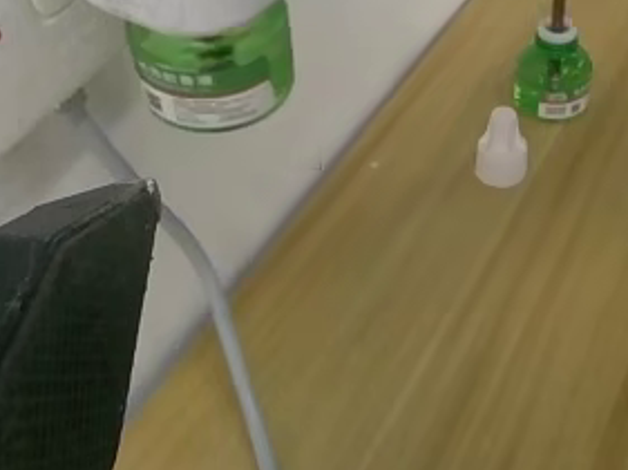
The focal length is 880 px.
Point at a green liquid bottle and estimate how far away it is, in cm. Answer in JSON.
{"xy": [222, 79], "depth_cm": 22.4}
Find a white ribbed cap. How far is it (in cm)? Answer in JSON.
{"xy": [499, 166], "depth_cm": 46.8}
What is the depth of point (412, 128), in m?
0.518
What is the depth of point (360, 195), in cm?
47.6
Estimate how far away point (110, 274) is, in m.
0.086
